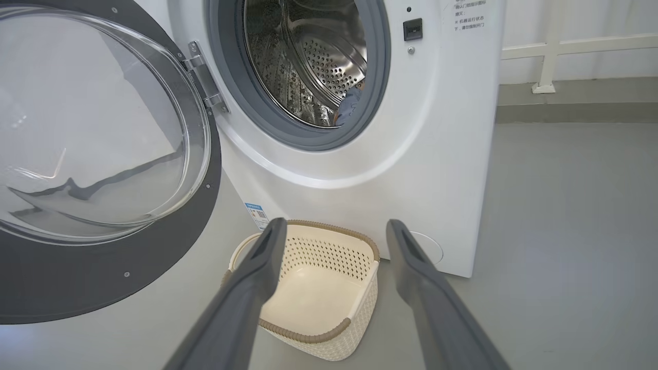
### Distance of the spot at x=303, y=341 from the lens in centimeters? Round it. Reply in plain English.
Depth: 34 cm.

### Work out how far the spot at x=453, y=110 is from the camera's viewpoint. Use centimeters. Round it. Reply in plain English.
31 cm or so.

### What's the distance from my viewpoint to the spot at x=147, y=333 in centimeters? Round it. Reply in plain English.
Roughly 57 cm from the viewpoint.

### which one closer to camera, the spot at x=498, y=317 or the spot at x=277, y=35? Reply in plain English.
The spot at x=498, y=317 is the nearer one.

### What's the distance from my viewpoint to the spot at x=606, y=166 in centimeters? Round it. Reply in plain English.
The depth is 64 cm.

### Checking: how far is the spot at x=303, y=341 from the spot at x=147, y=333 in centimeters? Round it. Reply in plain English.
roughly 47 cm

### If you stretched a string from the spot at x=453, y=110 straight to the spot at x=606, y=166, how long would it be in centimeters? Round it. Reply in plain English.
Approximately 67 cm.

